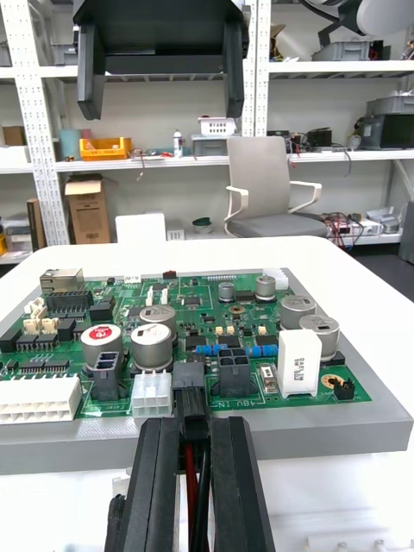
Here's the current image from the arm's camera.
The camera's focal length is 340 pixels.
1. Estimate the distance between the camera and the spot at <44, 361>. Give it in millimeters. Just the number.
163
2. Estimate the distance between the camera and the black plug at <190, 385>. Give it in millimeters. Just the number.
127
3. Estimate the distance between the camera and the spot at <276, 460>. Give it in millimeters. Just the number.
133
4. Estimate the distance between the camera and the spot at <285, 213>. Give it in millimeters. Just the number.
2254
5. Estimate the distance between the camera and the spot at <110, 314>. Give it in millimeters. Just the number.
202
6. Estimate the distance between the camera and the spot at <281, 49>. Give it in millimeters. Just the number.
2617
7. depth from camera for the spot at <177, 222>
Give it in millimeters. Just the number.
2856
